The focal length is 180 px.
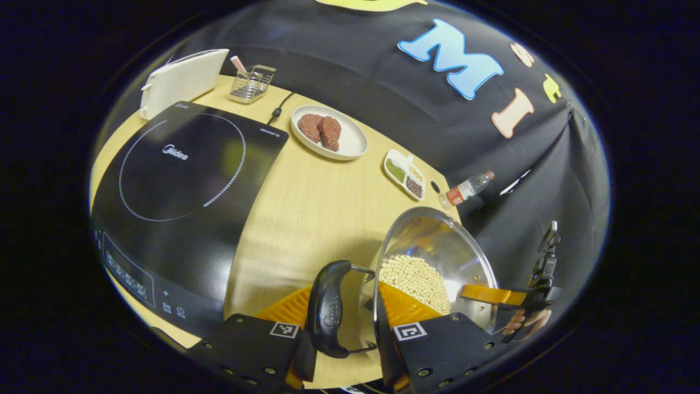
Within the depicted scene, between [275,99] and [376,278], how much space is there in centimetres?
50.6

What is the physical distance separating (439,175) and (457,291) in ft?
1.983

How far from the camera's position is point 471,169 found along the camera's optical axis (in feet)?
2.414

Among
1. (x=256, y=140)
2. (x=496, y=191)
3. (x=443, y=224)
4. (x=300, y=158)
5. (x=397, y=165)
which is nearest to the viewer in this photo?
(x=256, y=140)

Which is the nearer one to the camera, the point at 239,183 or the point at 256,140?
the point at 239,183

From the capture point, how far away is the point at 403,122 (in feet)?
1.838

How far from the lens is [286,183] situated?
0.257 metres

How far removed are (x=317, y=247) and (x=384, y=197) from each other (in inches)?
7.94

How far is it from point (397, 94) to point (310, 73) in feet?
0.963

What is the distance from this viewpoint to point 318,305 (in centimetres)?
8.6

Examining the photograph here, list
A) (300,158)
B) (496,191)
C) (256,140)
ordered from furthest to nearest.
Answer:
1. (496,191)
2. (300,158)
3. (256,140)

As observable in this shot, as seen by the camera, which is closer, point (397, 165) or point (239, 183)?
point (239, 183)

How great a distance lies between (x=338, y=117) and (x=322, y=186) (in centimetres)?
25.3

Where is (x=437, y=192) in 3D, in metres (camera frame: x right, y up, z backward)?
(0.312, 0.034, -0.568)

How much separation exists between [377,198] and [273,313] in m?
0.306

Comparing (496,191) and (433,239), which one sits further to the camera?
(496,191)

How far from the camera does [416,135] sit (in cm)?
60.5

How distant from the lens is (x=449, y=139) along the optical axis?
599 mm

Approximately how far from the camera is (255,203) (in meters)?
0.213

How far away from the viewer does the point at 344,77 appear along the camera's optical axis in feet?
1.373

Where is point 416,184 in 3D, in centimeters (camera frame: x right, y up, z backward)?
(18.2, 5.1, -45.0)

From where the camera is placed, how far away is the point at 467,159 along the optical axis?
26.73 inches

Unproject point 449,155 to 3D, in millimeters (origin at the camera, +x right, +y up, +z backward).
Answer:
(452, 236, -672)
